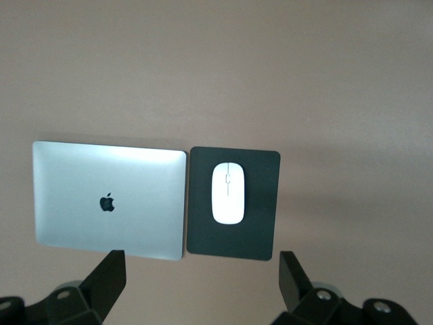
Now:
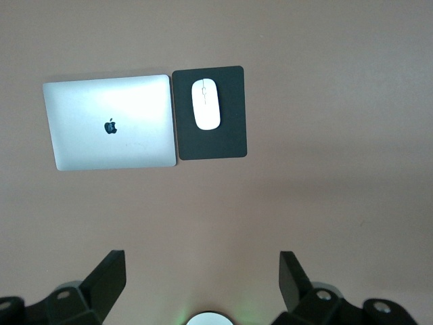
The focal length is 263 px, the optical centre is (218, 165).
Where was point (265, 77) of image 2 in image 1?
[306, 169]
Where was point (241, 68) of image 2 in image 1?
[278, 154]
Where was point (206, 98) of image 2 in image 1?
[229, 188]
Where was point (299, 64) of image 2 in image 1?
[351, 159]
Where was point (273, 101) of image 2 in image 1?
[313, 200]
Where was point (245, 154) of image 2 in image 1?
[269, 258]
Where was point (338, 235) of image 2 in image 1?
out of view
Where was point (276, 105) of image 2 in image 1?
[316, 204]
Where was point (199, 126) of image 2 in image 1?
[216, 219]
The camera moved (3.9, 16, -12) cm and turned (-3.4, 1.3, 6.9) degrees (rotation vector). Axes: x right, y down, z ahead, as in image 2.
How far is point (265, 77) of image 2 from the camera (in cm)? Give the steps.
In image 1: (306, 169)
Lens distortion: small
With the camera's turn undone = (306, 169) rotated by (3.4, -1.3, -6.9) degrees = (299, 143)
Disparity in y = 143 - 77 = 66 px
Pixels from centre = 143 - 165 = -22 px
Depth = (focal length * move down - pixels from centre * move ahead) / disparity = (263 * 16 - (-22) * (-12)) / 66 = (4208 - 264) / 66 = 3944 / 66 = 59.8 cm
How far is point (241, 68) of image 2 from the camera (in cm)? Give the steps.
In image 1: (278, 154)
Lens distortion: small
With the camera's turn undone = (278, 154) rotated by (3.4, -1.3, -6.9) degrees = (269, 132)
Disparity in y = 132 - 68 = 64 px
Pixels from centre = 132 - 165 = -33 px
Depth = (focal length * move down - pixels from centre * move ahead) / disparity = (263 * 16 - (-33) * (-12)) / 64 = (4208 - 396) / 64 = 3812 / 64 = 59.6 cm
